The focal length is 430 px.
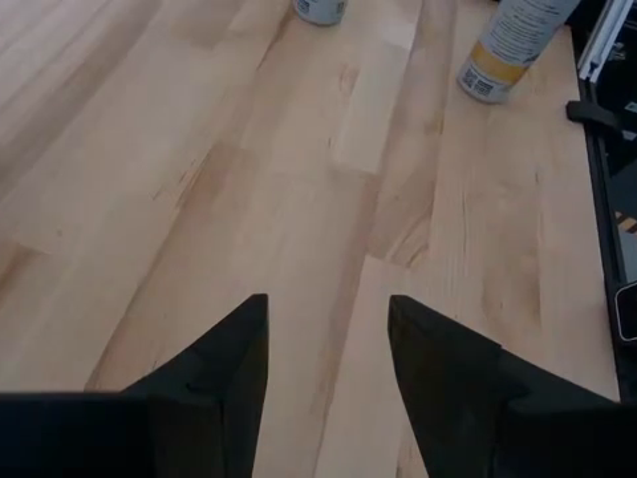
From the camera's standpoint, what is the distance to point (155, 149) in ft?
1.089

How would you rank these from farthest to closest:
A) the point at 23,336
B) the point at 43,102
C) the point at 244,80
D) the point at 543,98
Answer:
the point at 543,98
the point at 244,80
the point at 43,102
the point at 23,336

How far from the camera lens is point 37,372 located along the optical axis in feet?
0.773

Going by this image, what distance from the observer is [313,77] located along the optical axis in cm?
41.4

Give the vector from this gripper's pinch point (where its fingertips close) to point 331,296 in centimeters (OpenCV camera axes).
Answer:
(0.3, 2.0, 19.0)

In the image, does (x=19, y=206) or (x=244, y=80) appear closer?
(x=19, y=206)

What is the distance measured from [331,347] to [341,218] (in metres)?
0.103

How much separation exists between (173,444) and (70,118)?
14.16 inches

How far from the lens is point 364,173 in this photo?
36.5 cm

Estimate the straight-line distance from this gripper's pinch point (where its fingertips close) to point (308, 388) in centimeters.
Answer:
17.1

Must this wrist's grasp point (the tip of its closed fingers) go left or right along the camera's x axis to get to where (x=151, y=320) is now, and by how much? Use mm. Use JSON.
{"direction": "left", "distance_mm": 110}

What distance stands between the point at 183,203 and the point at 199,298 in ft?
0.249

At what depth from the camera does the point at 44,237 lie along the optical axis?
0.277m

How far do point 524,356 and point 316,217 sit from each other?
0.590 feet

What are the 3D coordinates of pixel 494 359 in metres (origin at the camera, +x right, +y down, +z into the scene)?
(0.029, 0.020, 0.072)

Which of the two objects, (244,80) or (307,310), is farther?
(244,80)

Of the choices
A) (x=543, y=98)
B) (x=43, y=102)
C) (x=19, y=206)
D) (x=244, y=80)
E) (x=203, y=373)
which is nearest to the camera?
(x=203, y=373)

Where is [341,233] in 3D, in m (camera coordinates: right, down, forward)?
(0.017, -0.004, 0.329)

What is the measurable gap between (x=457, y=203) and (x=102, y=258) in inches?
10.97

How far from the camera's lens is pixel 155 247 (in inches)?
11.44

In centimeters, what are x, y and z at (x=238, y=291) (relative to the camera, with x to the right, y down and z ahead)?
(-5.4, 3.5, 28.7)

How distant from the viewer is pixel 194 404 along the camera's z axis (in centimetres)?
5.2

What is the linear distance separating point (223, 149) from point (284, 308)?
0.143 metres

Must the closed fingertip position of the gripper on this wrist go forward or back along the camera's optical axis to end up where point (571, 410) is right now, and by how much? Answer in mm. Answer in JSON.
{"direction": "back", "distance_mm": 62}

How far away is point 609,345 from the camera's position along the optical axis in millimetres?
328

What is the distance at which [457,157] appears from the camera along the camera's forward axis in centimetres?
39.8

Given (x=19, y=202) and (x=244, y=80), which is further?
(x=244, y=80)
